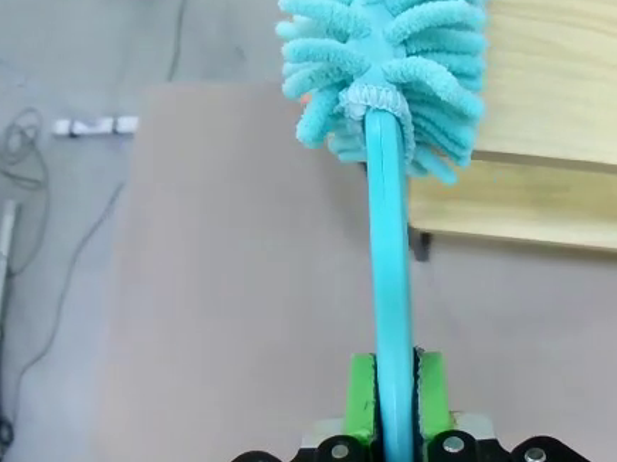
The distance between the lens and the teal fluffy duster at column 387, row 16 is 139 mm.
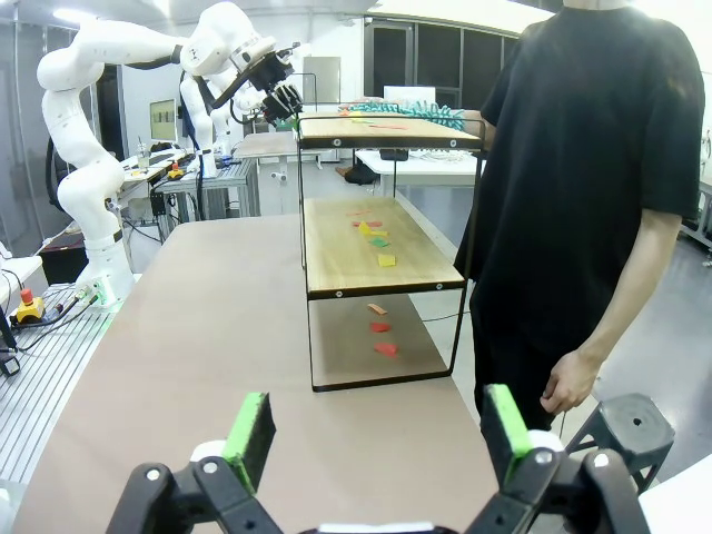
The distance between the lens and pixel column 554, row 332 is 598 mm.
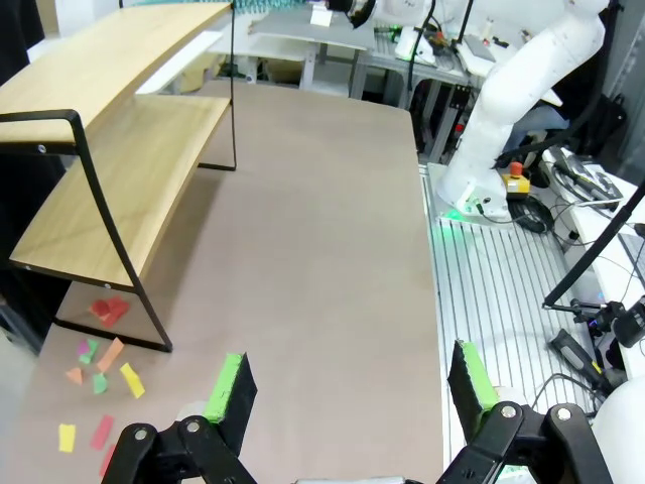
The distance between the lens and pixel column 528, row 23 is 2358 mm.
